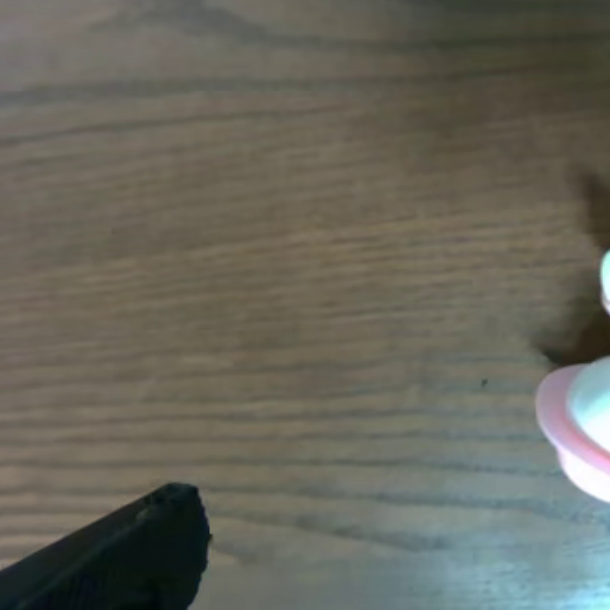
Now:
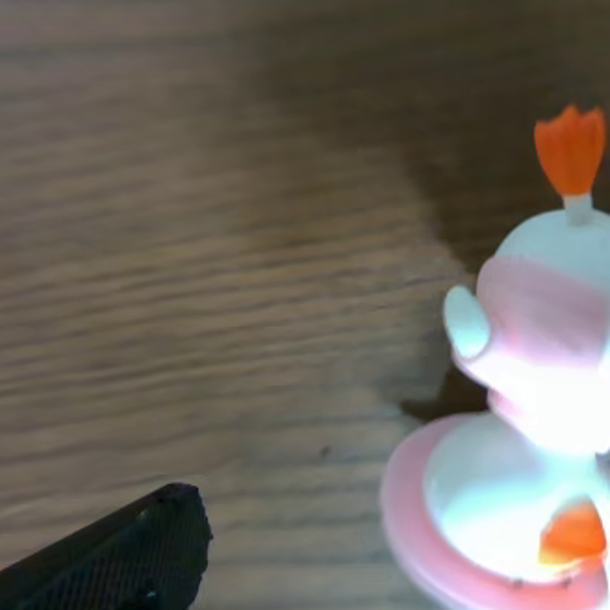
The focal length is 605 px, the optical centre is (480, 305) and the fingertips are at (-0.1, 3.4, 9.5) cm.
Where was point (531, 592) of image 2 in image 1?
out of view
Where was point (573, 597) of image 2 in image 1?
out of view
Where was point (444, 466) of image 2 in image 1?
[585, 383]
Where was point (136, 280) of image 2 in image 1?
[364, 245]
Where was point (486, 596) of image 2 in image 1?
out of view
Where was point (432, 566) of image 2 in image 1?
[574, 448]
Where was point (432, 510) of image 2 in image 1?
[575, 413]
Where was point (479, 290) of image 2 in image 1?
out of view
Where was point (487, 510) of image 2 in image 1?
out of view
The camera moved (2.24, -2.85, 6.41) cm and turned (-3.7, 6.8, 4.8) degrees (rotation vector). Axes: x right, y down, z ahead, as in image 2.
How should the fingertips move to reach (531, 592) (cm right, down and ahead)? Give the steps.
Same point in image 1: out of view, so can't triangulate
Depth: about 14.2 cm
Right of the camera = (x - centre x) * depth / focal length = (531 - 480) * 14.2 / 605 = 1.2 cm
Down from the camera = (y - centre y) * depth / focal length = (592 - 305) * 14.2 / 605 = 6.7 cm
Offset = (right, down, depth) - fingertips = (1.2, 6.7, 14.2) - (-0.1, 3.4, 9.5) = (1.3, 3.3, 4.7) cm
Would closing now pinch that exact spot? no
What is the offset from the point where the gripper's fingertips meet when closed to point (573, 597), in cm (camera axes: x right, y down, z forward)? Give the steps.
Same point in image 1: out of view, so can't triangulate
Depth: about 14.6 cm
Right of the camera = (x - centre x) * depth / focal length = (573 - 480) * 14.6 / 605 = 2.2 cm
Down from the camera = (y - centre y) * depth / focal length = (597 - 305) * 14.6 / 605 = 7.0 cm
Offset = (right, down, depth) - fingertips = (2.2, 7.0, 14.6) - (-0.1, 3.4, 9.5) = (2.3, 3.6, 5.1) cm
Would closing now pinch that exact spot? no
